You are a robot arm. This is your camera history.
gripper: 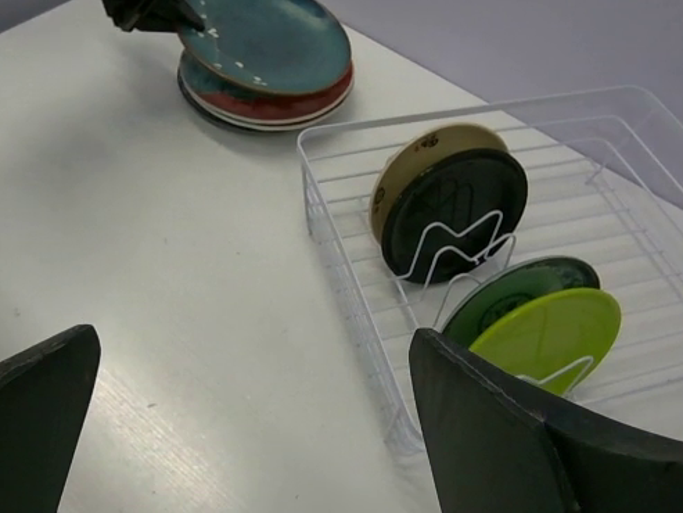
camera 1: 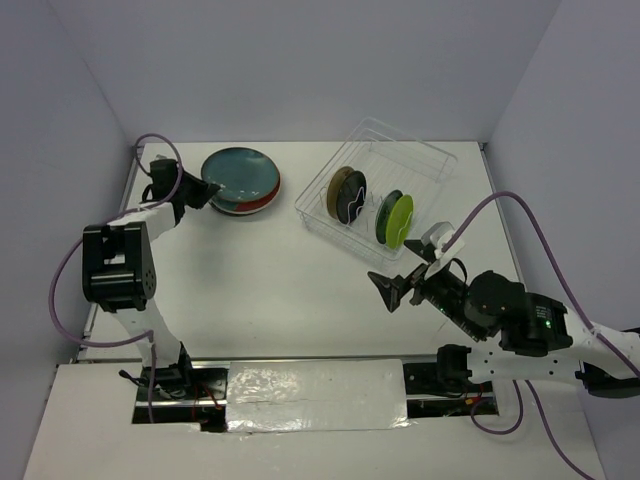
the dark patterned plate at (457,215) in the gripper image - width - 14.7 cm
